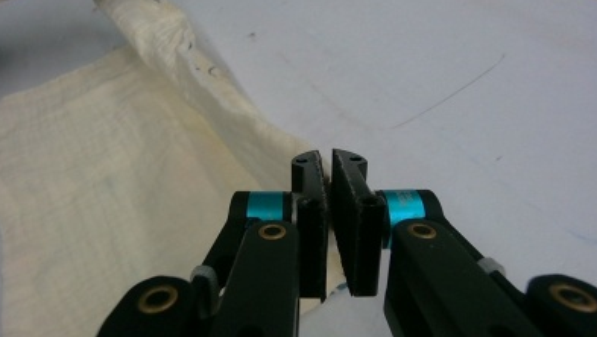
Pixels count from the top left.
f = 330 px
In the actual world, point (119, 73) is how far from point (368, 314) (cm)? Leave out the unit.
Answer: 28.5
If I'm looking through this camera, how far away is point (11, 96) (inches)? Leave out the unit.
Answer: 11.6
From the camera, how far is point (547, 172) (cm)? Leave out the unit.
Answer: 19.3
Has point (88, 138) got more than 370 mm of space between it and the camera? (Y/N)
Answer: N
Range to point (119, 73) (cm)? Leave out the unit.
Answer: 29.4
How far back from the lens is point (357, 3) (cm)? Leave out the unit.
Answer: 31.5
